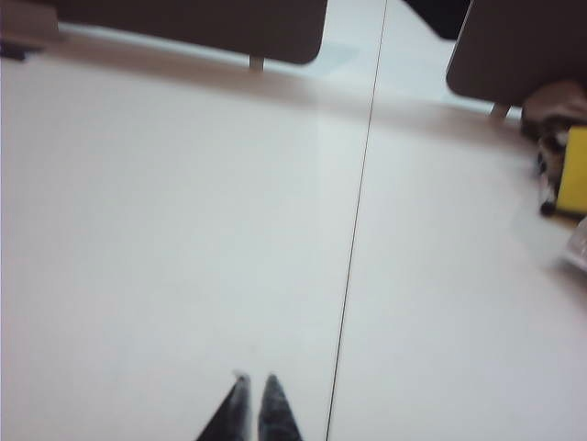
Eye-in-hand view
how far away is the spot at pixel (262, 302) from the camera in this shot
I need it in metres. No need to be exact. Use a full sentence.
Seen from the camera, the spot at pixel (262, 302) lies at a depth of 0.35 meters.
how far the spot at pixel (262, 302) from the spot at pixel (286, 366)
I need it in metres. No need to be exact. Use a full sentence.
distance from the spot at pixel (262, 302) to the spot at pixel (286, 366) is roughly 0.06 meters
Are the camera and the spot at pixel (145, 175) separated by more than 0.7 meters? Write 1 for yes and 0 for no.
0
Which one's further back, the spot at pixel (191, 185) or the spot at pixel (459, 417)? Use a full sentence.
Ranking the spot at pixel (191, 185) and the spot at pixel (459, 417) by depth, the farther comes out as the spot at pixel (191, 185).
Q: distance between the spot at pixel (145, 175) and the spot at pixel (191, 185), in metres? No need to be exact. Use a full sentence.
The distance from the spot at pixel (145, 175) to the spot at pixel (191, 185) is 0.05 meters.
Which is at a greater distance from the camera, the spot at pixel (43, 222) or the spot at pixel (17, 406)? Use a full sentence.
Measured from the camera, the farther of the spot at pixel (43, 222) and the spot at pixel (17, 406) is the spot at pixel (43, 222).
